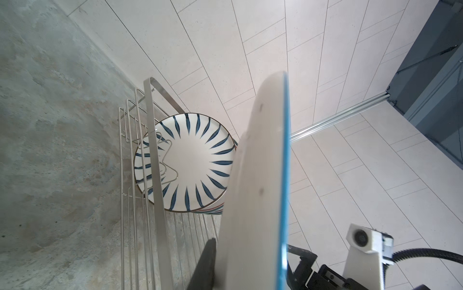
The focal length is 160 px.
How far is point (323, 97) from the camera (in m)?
0.741
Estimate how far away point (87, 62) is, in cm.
32.8
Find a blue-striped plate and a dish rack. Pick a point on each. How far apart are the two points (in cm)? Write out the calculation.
Blue-striped plate: at (196, 148), depth ≈ 33.9 cm
Dish rack: at (164, 238), depth ≈ 18.1 cm
Offset in the image plane ≈ 9.9 cm
Depth offset = 33.9 - 18.1 = 15.8 cm
Distance = √(offset in the image plane² + depth offset²) = √(9.9² + 15.8²) = 18.6 cm
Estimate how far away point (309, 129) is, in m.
0.883
